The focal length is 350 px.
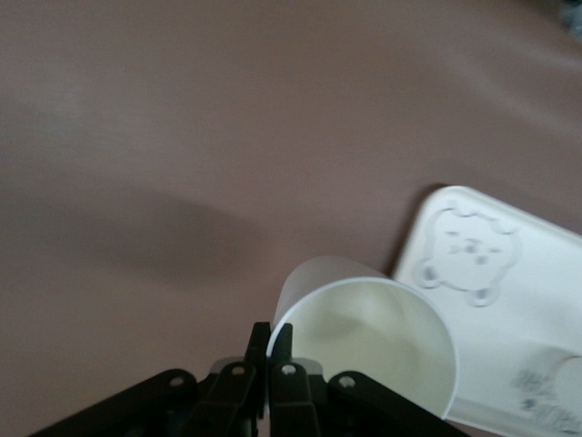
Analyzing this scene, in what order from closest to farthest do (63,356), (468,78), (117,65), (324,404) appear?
(324,404)
(117,65)
(63,356)
(468,78)

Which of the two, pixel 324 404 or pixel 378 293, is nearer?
pixel 324 404

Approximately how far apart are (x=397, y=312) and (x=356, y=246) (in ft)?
0.457

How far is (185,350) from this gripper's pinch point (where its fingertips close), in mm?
192

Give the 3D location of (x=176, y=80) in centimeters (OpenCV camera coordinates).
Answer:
(-9.9, -12.0, 29.6)

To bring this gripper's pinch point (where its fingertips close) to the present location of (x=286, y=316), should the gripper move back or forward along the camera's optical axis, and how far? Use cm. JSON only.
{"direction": "back", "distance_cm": 2.3}

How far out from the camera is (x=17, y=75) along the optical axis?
0.280 meters

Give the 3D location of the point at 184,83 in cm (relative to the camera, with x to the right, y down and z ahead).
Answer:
(-9.3, -11.8, 29.7)

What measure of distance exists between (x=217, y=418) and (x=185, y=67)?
285 mm

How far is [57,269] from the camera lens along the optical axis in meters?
0.300

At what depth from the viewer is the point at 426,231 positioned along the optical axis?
33.9 centimetres

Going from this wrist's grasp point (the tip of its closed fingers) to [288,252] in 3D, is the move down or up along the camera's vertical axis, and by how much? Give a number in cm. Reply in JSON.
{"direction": "up", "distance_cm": 3.4}

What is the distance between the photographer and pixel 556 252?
36.3 cm

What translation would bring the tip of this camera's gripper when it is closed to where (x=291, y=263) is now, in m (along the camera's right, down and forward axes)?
(0.008, -0.024, 0.164)

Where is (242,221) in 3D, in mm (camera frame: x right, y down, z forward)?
(-46, -1, 318)

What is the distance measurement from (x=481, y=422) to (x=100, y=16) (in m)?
0.527

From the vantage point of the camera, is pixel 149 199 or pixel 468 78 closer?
pixel 149 199

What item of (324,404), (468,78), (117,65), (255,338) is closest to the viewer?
(324,404)

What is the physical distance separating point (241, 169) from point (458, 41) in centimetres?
23.5

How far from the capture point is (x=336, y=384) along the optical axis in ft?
0.359

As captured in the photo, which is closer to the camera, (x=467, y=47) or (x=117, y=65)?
(x=117, y=65)

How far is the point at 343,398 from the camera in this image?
10.4 cm

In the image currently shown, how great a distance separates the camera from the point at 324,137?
319 millimetres

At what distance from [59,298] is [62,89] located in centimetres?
17.6

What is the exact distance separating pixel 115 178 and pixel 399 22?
28.7 cm

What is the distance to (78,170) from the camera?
0.294 m

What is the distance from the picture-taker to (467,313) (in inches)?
14.03
